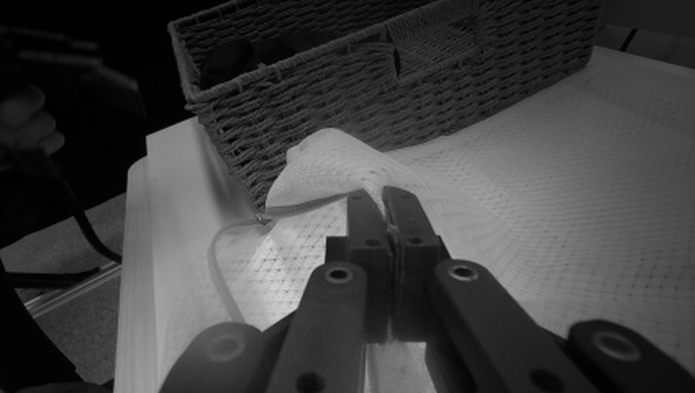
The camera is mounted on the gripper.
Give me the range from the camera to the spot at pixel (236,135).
Somewhere near 0.253 m.
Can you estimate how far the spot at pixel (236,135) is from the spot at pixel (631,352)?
It's about 0.243 m.
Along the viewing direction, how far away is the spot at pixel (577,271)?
The camera is 0.214 m from the spot at pixel (577,271).
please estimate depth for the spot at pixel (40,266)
1.378 m from the camera.
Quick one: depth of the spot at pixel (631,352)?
0.051 m.
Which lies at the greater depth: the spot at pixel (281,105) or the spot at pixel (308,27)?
Looks like the spot at pixel (308,27).
